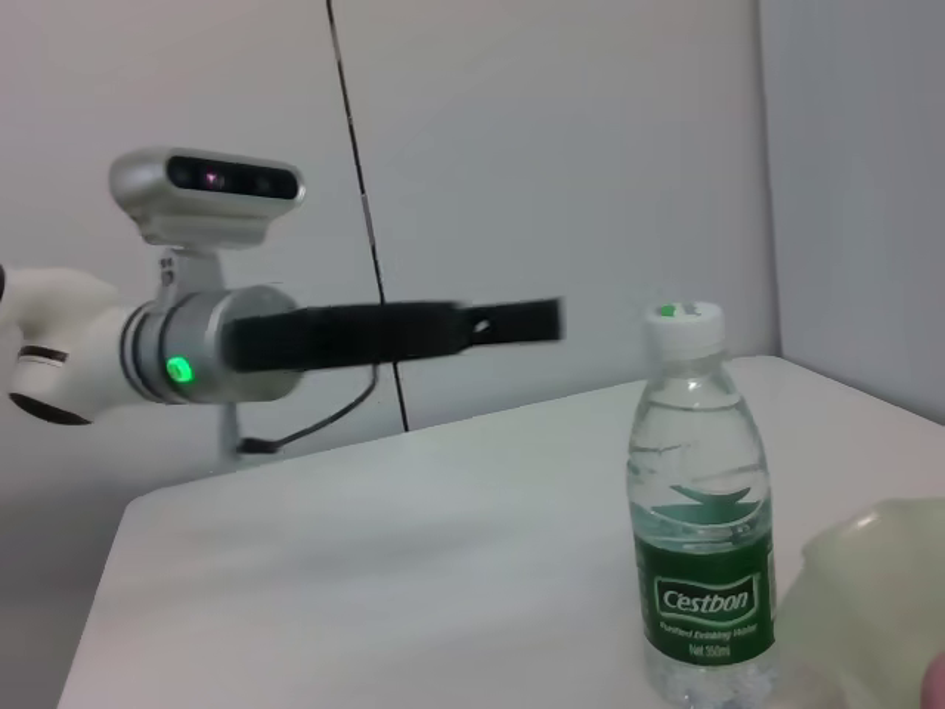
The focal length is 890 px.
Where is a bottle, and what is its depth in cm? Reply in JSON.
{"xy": [697, 468], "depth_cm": 36.5}
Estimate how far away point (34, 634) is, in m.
0.754
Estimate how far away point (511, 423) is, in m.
0.779
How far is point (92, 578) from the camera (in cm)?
75.4
